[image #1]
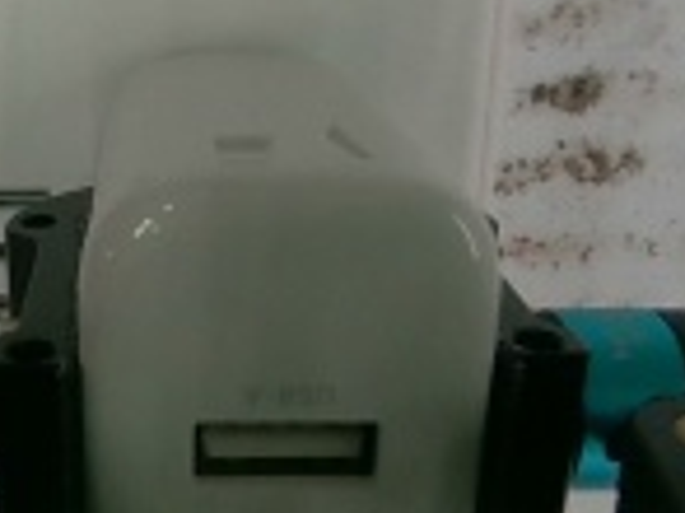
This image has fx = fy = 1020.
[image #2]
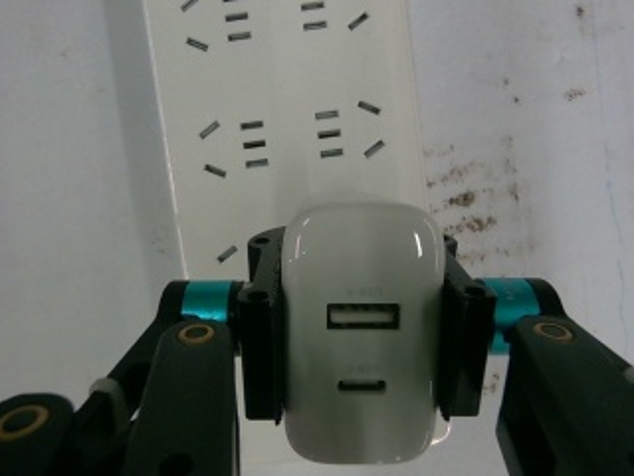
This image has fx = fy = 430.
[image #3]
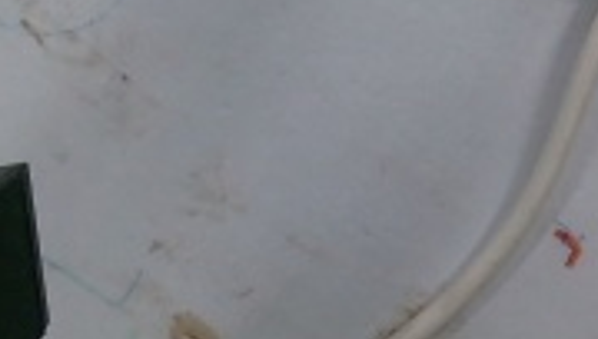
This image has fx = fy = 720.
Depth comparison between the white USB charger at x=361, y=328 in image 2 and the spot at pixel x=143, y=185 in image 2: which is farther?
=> The spot at pixel x=143, y=185 in image 2
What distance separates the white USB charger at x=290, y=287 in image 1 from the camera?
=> 7.0 cm
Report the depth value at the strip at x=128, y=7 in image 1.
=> 10.7 cm
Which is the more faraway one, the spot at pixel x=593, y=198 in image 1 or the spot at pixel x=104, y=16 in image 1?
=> The spot at pixel x=593, y=198 in image 1
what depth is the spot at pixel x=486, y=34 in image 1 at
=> 11.8 cm
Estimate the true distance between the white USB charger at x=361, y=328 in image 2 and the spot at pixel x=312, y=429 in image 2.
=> 2.4 cm
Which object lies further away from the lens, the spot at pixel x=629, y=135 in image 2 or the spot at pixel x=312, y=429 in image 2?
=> The spot at pixel x=629, y=135 in image 2
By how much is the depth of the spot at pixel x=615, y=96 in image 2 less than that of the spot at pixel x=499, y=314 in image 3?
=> 3.4 cm
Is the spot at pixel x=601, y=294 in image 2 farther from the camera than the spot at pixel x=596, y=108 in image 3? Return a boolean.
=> False
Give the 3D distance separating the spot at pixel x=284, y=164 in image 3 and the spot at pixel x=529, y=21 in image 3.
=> 8.3 cm
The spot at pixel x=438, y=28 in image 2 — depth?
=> 16.9 cm
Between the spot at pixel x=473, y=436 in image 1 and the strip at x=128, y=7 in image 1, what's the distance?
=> 5.9 cm
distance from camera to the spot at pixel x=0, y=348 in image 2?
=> 17.4 cm
